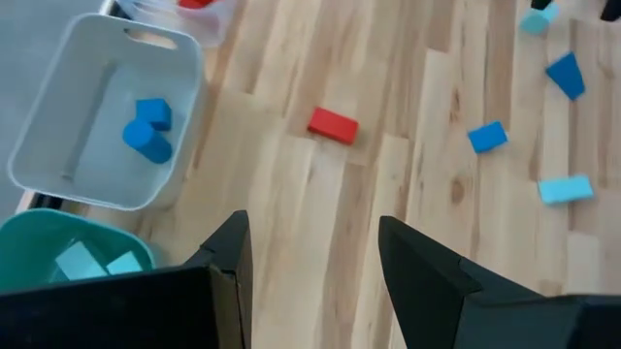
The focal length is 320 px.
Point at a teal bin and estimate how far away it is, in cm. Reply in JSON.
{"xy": [40, 233], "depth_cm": 31.1}
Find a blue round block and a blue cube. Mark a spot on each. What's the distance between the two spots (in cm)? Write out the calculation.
Blue round block: pixel (143, 139), depth ~ 32.3 cm
Blue cube: pixel (153, 112), depth ~ 36.1 cm
Offset in the image plane ~ 3.6 cm
Depth offset = 36.1 - 32.3 = 3.8 cm
Straight-line distance = sqrt(offset in the image plane**2 + depth offset**2) = sqrt(3.6**2 + 3.8**2) = 5.2 cm
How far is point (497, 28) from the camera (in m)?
0.47
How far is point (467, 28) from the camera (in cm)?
46.7
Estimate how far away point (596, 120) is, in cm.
45.3
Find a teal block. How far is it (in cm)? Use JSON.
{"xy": [566, 189], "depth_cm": 40.7}
